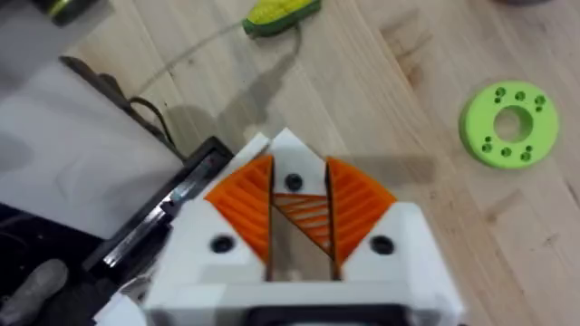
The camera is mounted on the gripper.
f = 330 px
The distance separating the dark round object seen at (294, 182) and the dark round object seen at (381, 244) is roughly 11.1 cm.
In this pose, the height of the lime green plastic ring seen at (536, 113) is 1.9 cm.
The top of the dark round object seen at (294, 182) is 16.3 cm above the table.
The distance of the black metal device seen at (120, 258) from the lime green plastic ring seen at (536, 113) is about 37.8 cm.
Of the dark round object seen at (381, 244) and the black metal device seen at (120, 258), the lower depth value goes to the dark round object.
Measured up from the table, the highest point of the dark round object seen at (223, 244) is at 27.4 cm.
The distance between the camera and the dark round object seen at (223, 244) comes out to 9.5 cm.
